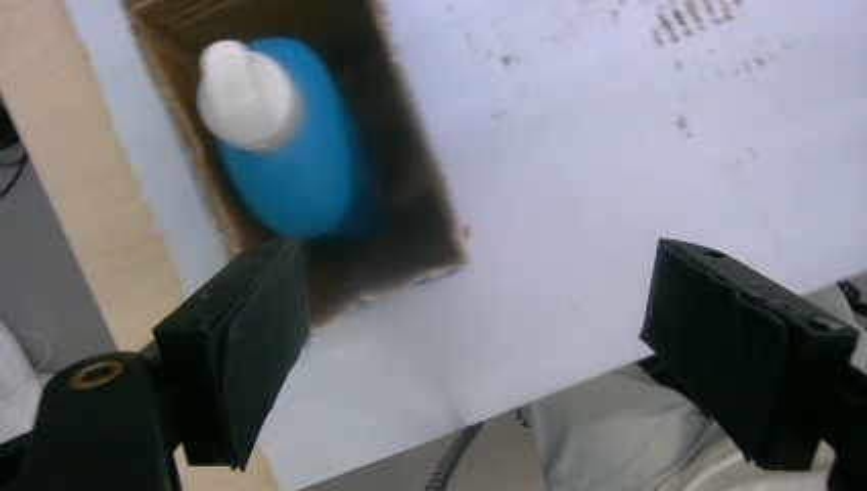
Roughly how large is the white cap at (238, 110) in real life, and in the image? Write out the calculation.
Real size: about 3.3 cm
Edge pixels: (222, 140), (267, 58)
Apparent size = sqrt((267 - 222)^2 + (140 - 58)^2) = 94 px
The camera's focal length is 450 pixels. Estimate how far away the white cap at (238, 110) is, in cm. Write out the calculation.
Depth = focal length * real size / apparent size = 450 * 3.3 / 94 = 15.8 cm
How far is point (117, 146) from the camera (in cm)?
36.2
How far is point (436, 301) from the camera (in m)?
0.35
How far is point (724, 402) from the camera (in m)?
0.07
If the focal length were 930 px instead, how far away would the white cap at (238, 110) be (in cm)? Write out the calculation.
Depth = focal length * real size / apparent size = 930 * 3.3 / 94 = 32.6 cm
